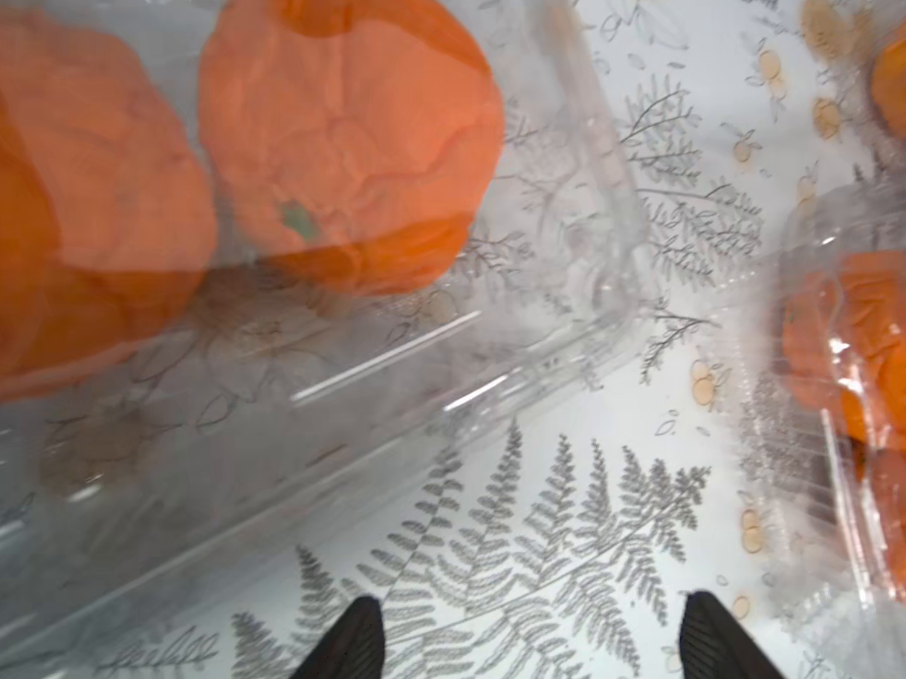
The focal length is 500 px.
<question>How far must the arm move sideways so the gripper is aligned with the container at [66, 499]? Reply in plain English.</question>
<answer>4.1 inches to the left, more or less.</answer>
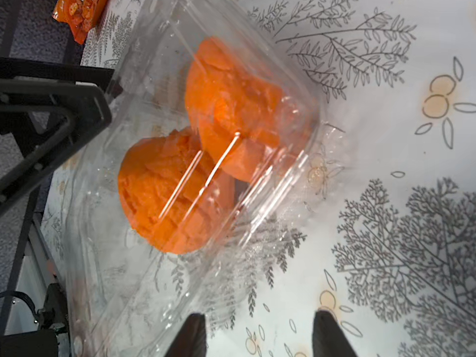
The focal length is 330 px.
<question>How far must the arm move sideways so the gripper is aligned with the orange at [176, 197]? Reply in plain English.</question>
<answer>1.6 inches to the left, more or less.</answer>
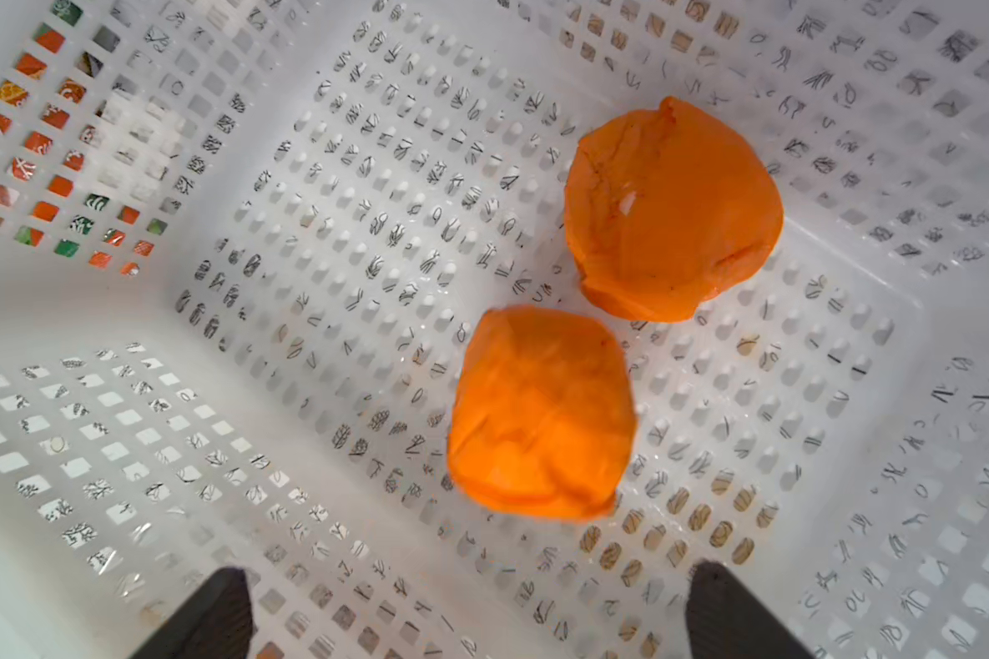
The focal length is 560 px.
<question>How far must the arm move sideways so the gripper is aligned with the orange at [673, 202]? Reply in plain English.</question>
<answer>2.6 inches to the right, more or less.</answer>
